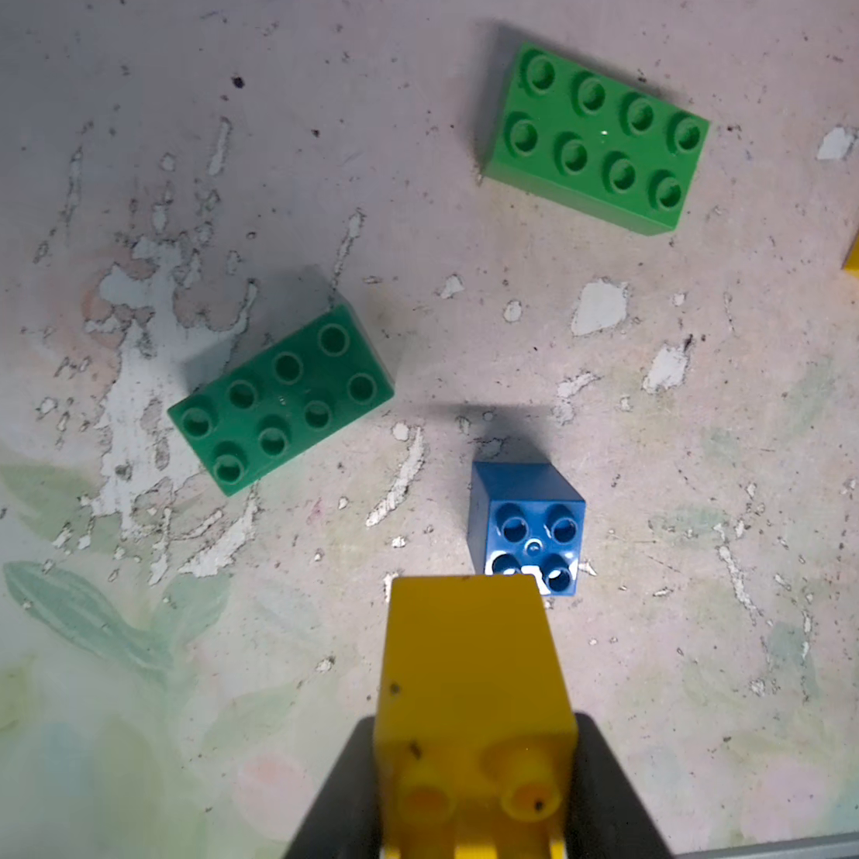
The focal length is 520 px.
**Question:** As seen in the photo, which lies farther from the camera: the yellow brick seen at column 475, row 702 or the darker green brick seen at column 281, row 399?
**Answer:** darker green brick

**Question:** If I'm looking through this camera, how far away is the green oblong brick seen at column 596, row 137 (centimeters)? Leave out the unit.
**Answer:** 15.7

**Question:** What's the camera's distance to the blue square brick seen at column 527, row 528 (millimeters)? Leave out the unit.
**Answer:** 162

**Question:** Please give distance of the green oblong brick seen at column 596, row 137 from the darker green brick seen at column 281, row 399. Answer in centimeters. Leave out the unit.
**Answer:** 12.2

